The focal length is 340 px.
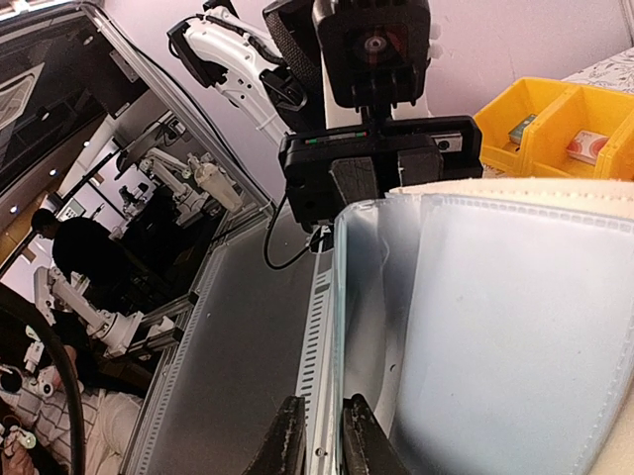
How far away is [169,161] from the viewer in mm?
1256

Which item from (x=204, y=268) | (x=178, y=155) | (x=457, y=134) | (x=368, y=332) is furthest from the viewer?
(x=178, y=155)

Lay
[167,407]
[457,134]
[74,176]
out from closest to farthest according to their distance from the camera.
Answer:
1. [457,134]
2. [167,407]
3. [74,176]

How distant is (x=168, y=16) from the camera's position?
57.3 centimetres

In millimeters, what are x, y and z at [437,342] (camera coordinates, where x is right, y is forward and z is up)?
(27, 72, -25)

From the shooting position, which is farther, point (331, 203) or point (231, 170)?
point (231, 170)

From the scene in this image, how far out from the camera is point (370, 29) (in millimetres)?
89

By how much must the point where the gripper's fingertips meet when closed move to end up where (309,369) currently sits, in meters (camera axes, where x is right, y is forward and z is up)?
(-0.014, 0.341, -0.129)

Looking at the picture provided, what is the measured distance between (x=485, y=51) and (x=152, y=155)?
1.223 m

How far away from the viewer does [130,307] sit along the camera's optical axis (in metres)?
3.010

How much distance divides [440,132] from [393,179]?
0.115ft

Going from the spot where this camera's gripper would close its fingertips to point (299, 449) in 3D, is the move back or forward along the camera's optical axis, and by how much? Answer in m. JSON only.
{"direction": "back", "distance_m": 0.029}

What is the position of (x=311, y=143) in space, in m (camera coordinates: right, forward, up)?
(-0.003, 0.156, 0.043)

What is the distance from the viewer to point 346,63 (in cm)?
10.3

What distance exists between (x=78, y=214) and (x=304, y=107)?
3.682 meters

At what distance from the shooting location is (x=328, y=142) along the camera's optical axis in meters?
0.155

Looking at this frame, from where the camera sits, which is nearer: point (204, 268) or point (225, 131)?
point (225, 131)

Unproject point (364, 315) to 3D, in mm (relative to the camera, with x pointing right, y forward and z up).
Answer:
(14, 103, -25)

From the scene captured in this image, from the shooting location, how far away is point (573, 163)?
0.373 metres

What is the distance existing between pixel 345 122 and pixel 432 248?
103 millimetres

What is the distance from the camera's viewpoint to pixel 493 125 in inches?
18.53

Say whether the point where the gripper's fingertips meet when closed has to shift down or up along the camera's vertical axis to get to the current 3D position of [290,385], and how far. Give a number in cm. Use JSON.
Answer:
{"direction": "down", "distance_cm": 15.4}

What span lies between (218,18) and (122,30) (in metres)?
0.485

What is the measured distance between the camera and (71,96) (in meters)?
3.794

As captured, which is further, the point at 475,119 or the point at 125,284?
the point at 125,284

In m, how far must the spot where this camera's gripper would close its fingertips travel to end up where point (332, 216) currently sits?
0.107

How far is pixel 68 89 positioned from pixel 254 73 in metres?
5.407
